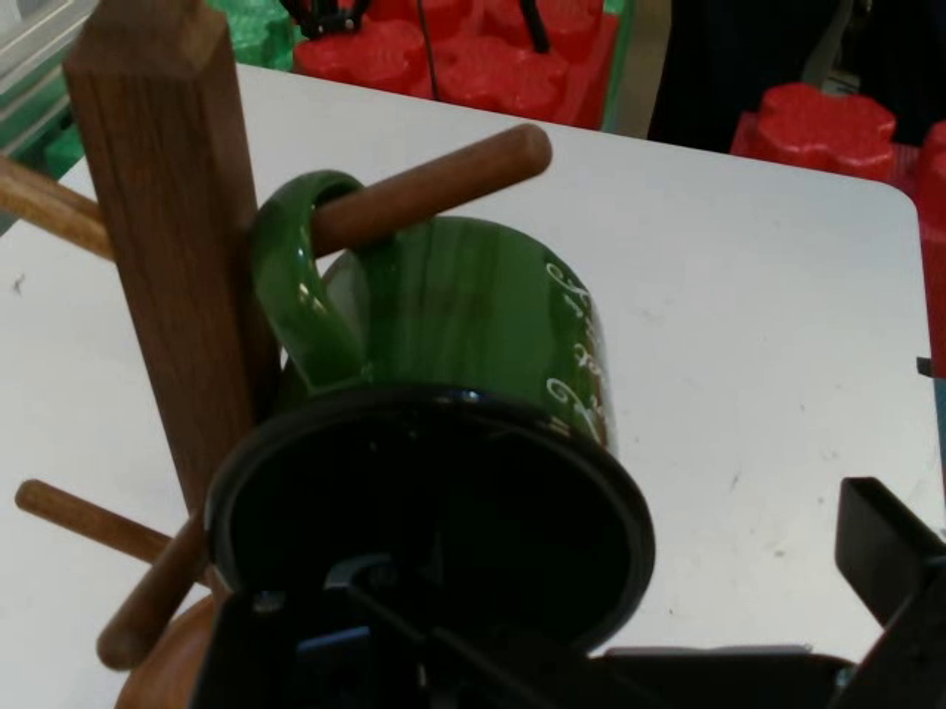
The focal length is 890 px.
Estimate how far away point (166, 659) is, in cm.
38.4
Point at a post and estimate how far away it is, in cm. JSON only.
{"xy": [150, 65], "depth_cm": 13.5}
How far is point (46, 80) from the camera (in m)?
0.82
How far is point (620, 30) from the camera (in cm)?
105.4
